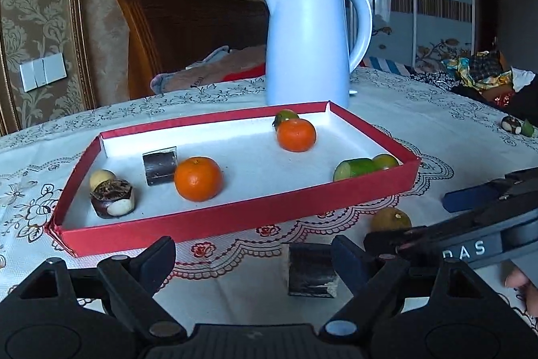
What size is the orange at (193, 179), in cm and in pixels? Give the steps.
Real span: about 4.3 cm
Endpoints: (173, 179), (223, 179)
Apparent span = 223 - 173 = 50 px
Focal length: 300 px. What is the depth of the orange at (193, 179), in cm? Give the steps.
Depth = focal length * real span / apparent span = 300 * 4.3 / 50 = 25.8 cm
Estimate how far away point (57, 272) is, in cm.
7.7
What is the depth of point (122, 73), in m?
1.157
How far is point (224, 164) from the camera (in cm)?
32.3
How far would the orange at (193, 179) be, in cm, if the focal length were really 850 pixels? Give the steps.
Depth = focal length * real span / apparent span = 850 * 4.3 / 50 = 73.1 cm
